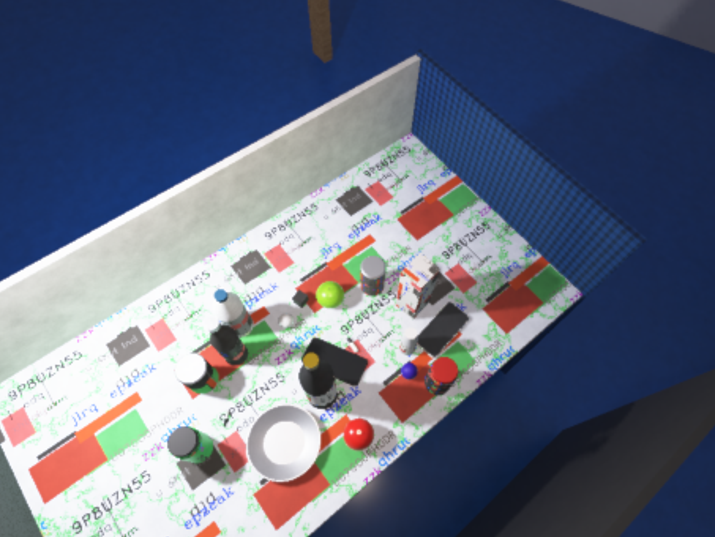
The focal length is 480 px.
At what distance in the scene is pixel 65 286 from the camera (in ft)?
3.702

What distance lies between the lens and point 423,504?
1.857 m

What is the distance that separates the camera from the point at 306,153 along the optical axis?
52.29 inches

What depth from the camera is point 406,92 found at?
4.627ft

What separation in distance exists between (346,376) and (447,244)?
0.489 meters

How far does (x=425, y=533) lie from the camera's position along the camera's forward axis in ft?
5.947

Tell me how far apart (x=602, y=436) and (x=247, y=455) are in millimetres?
1012

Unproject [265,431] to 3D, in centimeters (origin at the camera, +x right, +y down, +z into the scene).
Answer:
(-21.8, 39.3, 116.4)

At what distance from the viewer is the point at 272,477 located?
1.102 metres

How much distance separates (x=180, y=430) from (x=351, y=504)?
104.9cm

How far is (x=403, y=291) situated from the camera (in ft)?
3.946

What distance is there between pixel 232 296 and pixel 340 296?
0.902ft

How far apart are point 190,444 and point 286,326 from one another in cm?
35.9

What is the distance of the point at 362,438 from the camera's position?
1.097m

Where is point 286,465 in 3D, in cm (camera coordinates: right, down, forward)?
(-16.5, 46.1, 113.0)

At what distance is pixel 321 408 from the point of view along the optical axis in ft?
3.868

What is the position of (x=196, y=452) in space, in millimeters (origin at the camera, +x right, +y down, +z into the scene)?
(-347, 398, 1056)
